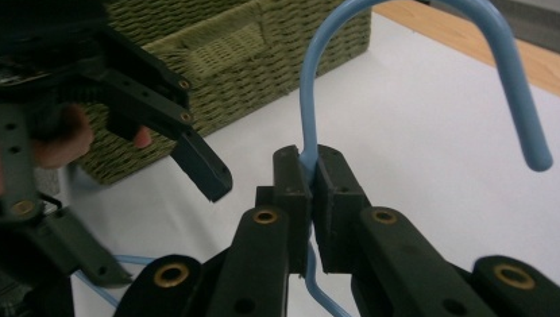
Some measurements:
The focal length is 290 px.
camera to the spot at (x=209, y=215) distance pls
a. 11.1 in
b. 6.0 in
a
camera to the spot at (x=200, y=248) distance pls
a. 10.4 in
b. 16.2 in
a
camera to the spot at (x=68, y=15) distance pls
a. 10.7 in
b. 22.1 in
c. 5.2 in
c
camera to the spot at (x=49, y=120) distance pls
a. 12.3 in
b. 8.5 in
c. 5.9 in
c
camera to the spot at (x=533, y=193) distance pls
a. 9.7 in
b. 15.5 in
a
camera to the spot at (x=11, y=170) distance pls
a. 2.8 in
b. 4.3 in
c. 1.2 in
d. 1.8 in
b
